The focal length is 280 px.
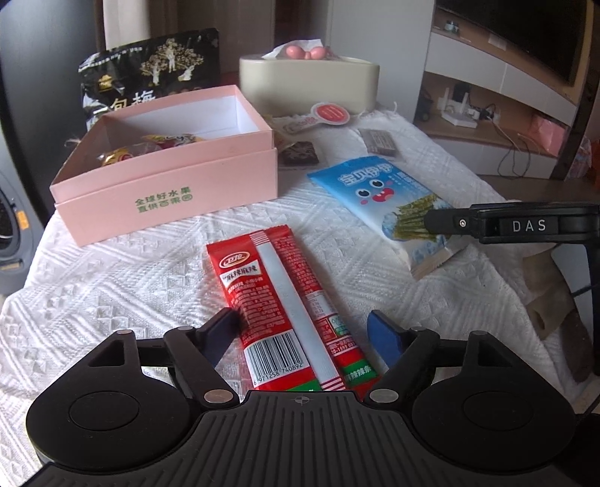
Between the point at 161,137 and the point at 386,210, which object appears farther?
the point at 161,137

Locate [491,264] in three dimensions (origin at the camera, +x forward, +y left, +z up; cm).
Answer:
(18.8, -15.3, -1.4)

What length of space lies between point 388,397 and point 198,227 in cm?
20.2

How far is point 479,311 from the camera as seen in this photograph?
0.162 meters

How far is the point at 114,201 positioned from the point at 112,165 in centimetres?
3.2

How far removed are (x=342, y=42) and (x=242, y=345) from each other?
1.079 metres

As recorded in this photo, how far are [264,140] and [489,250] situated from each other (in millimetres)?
217

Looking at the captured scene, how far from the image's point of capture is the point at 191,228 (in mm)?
222

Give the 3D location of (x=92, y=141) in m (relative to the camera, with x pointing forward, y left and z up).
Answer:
(0.245, 0.245, 0.125)

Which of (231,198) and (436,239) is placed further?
(231,198)

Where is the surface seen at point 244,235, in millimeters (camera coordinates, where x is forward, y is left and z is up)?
(198, 40, 9)

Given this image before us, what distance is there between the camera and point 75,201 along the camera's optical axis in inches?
6.74

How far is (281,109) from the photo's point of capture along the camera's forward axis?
0.404m

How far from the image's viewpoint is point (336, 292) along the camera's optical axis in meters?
0.177

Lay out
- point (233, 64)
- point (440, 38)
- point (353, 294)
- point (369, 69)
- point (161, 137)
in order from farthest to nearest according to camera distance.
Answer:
point (440, 38), point (233, 64), point (369, 69), point (161, 137), point (353, 294)

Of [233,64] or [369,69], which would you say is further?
[233,64]

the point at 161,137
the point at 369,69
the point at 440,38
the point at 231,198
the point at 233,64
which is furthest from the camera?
the point at 440,38

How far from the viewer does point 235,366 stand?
0.136m

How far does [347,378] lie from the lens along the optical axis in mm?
128

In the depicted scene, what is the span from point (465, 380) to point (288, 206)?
0.209 m

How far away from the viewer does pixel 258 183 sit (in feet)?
0.764

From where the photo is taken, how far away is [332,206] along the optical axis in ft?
0.823

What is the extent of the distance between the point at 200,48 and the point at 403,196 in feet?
1.197
